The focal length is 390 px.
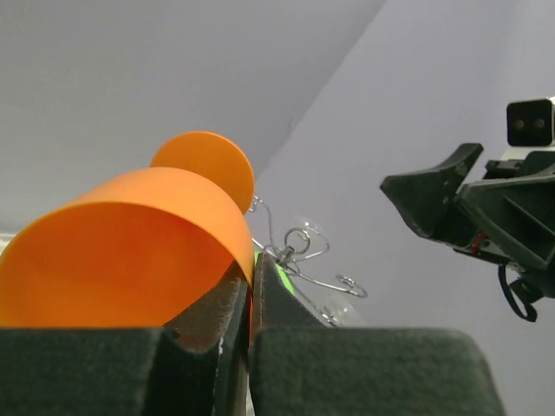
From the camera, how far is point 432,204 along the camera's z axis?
337 mm

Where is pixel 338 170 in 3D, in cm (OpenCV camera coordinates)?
(14.0, -8.5, 88.6)

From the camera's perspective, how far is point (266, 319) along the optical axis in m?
0.083

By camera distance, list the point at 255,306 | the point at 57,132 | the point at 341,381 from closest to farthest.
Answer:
the point at 341,381 → the point at 255,306 → the point at 57,132

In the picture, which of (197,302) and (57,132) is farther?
(57,132)

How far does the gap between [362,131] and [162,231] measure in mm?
750

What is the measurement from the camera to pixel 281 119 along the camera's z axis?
91.4 cm

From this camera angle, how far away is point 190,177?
155 mm

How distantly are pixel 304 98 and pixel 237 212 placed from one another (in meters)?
0.799

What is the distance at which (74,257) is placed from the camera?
5.87 inches

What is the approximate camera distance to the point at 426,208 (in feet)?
1.095

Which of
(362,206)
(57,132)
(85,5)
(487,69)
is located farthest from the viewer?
(362,206)

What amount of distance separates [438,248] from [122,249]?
0.693 m

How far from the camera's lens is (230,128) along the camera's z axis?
837 mm

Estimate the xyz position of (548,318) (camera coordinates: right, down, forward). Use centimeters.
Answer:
(44.6, 18.2, 62.8)

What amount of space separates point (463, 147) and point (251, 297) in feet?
1.093

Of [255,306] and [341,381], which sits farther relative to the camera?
[255,306]

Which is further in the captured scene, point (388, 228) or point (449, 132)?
point (388, 228)

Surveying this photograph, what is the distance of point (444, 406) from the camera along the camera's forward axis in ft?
0.097

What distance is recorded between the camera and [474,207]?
245 mm

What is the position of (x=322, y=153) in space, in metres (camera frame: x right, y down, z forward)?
(0.105, -0.130, 0.917)

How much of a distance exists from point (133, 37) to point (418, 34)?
0.566 m

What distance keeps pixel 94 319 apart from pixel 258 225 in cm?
86.0
